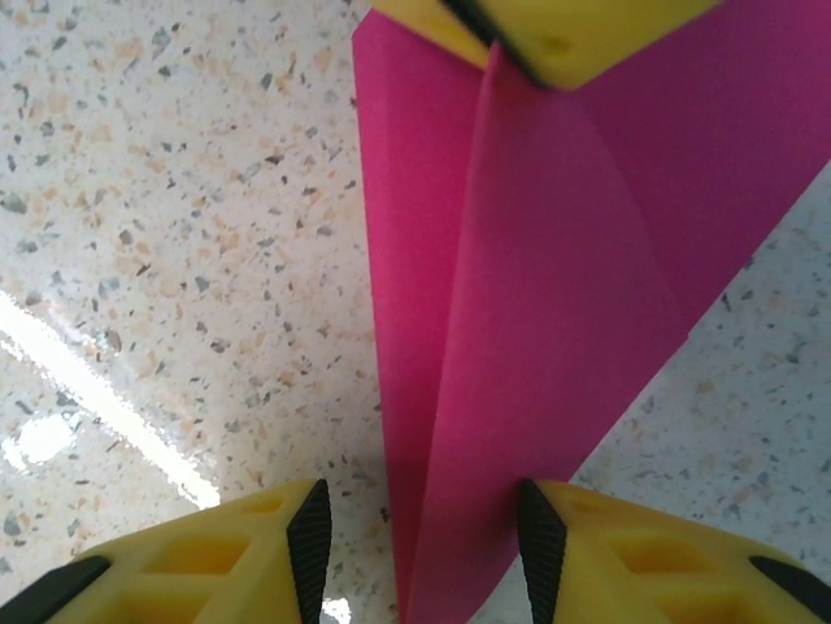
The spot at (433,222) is 0 cm above the floor.
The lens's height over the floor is 10 cm.
